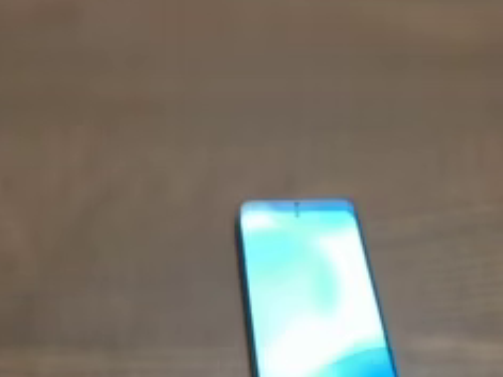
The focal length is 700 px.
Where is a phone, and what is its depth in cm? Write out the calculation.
Position in the image: (325, 375)
Opposite edges: (250, 333), (379, 318)
Apparent size = √((379 − 250)² + (333 − 318)²) = 130 px
True size ≈ 7.2 cm
Depth = focal length × true size / apparent size = 700 × 7.2 / 130 = 38.8 cm
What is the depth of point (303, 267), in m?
0.401
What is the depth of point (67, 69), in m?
0.501
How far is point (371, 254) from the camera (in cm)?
42.6
